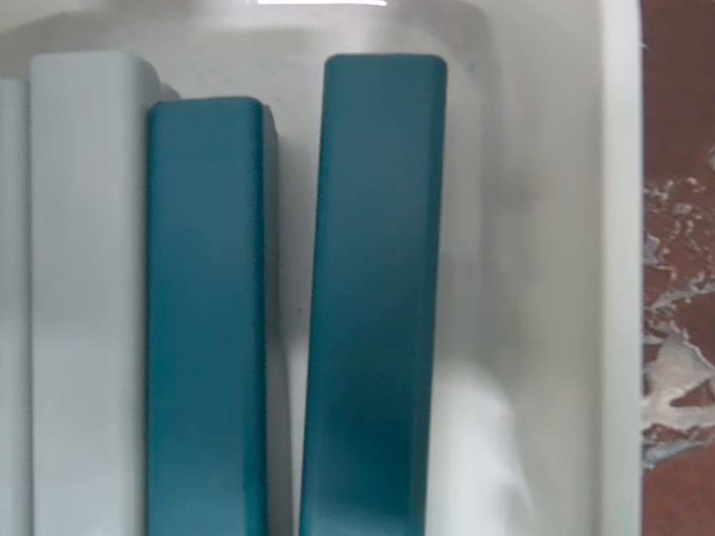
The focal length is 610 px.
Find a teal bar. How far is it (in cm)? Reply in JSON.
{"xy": [383, 118], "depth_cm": 13.1}
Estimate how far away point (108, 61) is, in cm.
13.9
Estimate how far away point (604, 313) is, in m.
0.097
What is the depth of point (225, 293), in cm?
13.5
